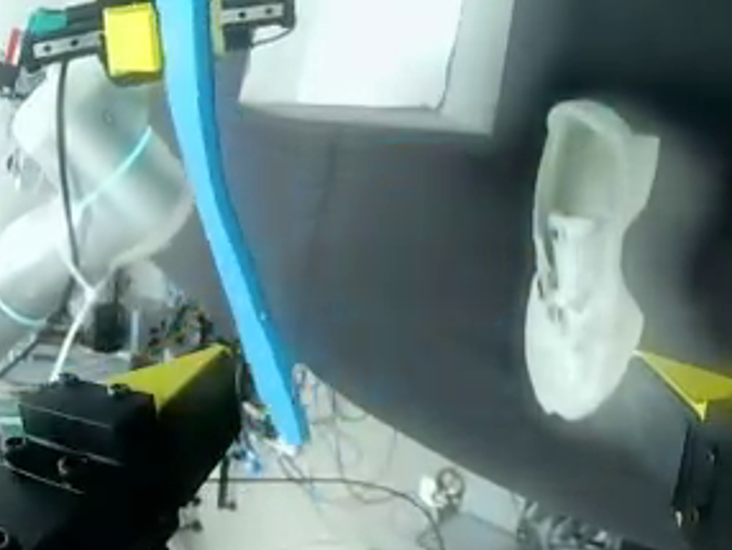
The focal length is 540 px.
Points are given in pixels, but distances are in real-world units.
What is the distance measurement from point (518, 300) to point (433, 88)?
23.7 centimetres

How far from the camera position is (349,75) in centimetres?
59.7

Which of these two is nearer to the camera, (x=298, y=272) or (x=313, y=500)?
(x=298, y=272)

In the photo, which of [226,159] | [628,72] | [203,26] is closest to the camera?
[203,26]

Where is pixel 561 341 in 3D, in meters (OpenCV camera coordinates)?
(0.164, 0.061, 0.441)

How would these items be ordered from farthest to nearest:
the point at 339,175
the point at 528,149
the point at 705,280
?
the point at 339,175 → the point at 528,149 → the point at 705,280

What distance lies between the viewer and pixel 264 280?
2.867ft

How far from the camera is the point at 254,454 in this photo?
2.28 meters

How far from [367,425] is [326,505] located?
44.1cm

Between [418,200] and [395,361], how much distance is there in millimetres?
204

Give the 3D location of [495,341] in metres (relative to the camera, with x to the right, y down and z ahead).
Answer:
(0.137, 0.075, 0.575)

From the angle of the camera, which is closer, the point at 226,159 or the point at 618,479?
the point at 618,479

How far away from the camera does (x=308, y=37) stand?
66.1 centimetres

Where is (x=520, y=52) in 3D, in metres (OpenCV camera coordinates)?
(0.169, -0.243, 0.542)

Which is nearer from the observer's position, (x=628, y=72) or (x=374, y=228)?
(x=628, y=72)

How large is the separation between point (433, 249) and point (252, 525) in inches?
87.72

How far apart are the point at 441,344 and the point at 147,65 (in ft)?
1.67

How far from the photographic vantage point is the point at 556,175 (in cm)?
43.9

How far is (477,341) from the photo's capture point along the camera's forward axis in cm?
59.1

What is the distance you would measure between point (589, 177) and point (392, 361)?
357 millimetres

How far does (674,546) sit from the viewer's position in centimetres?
43.0

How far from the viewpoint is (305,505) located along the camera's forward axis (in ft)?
6.80

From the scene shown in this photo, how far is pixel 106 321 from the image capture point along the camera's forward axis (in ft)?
7.84
